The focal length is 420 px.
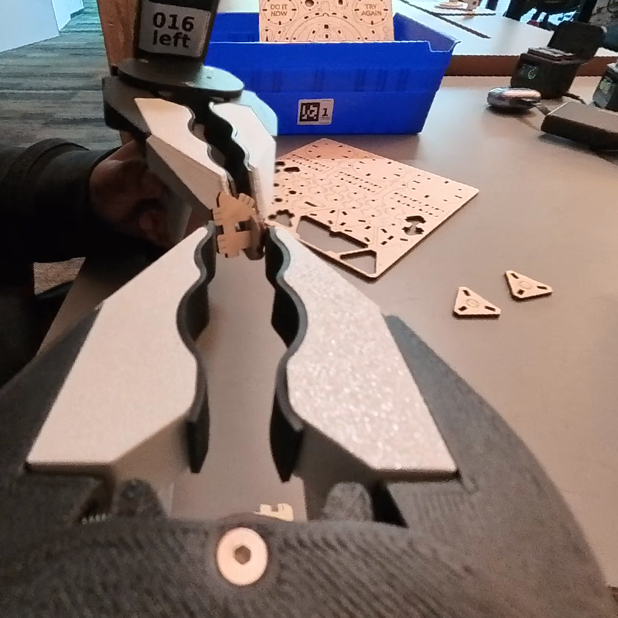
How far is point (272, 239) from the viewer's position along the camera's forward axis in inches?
4.81

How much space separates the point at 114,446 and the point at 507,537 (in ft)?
0.186

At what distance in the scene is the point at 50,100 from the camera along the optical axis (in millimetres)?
2498

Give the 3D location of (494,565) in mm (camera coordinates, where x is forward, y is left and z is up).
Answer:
(61, -22, -31)

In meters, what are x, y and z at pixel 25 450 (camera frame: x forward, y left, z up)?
(0.062, 0.045, -0.022)

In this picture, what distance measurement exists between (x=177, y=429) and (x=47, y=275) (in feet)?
1.270

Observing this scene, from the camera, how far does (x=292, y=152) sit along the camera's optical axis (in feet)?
1.466

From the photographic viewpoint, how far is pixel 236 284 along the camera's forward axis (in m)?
0.289

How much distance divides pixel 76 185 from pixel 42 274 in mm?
142

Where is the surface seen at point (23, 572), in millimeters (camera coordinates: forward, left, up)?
(47, 33, -30)

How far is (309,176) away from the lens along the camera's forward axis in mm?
410

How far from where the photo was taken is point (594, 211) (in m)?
0.407

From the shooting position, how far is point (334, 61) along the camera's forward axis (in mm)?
430

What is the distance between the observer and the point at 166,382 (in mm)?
75

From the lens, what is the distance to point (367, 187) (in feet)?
1.318
